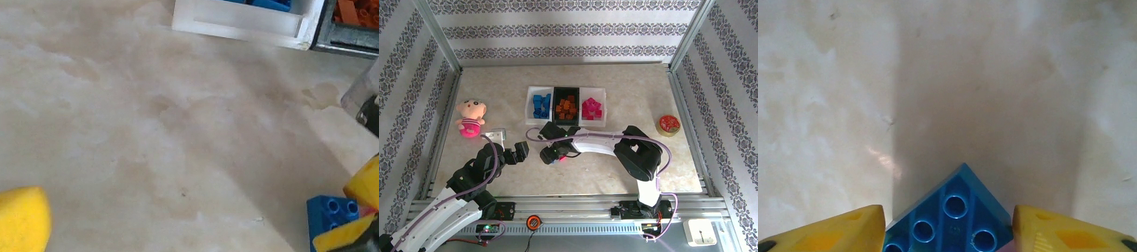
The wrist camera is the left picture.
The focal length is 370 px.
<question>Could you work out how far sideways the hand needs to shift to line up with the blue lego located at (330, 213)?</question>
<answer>0.069 metres right.</answer>
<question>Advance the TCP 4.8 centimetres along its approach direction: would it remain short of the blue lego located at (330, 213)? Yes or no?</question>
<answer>Yes.</answer>
